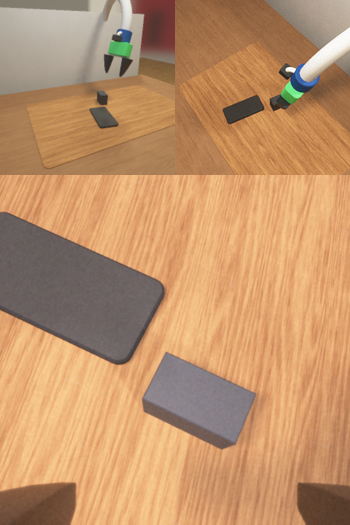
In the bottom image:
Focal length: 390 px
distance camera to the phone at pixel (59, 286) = 0.301 meters.
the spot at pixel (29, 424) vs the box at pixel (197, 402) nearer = The box at pixel (197, 402).
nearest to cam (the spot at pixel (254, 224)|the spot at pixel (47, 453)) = The spot at pixel (47, 453).
